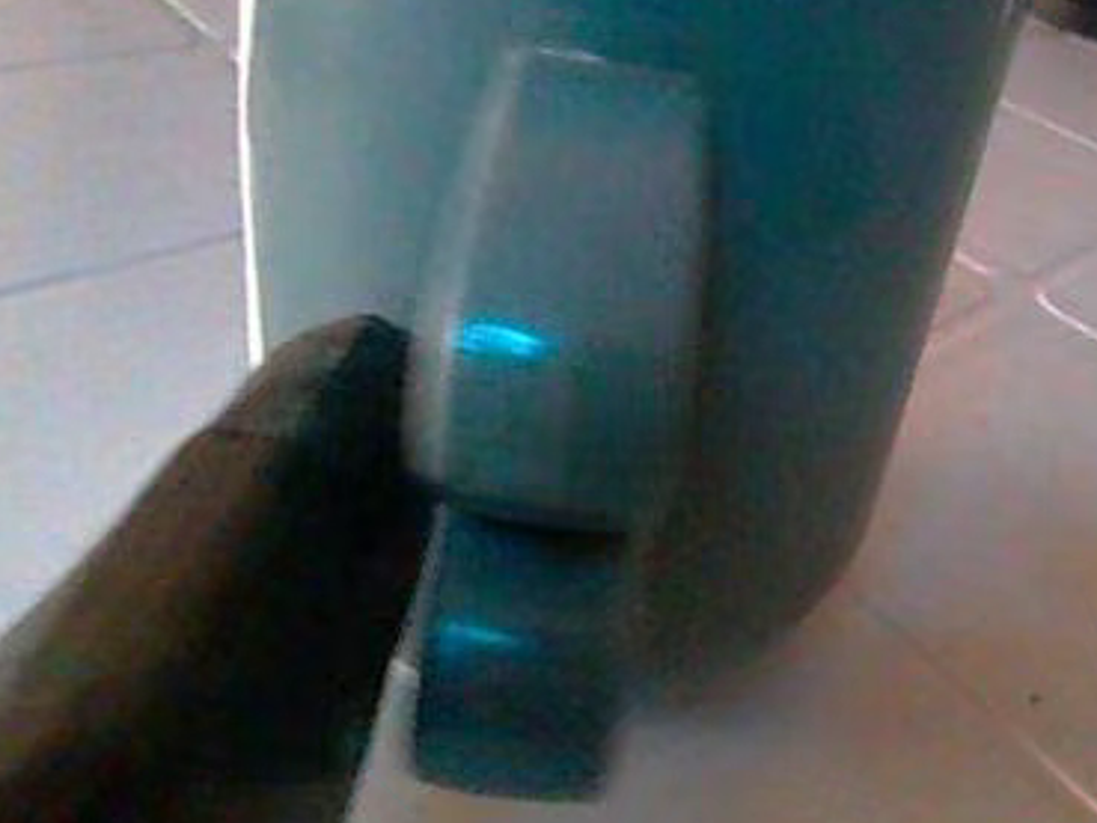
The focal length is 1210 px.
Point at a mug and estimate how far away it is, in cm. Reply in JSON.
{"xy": [619, 81], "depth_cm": 8.6}
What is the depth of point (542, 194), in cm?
7.7
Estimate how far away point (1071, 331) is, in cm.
23.3
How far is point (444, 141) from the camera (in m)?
0.091
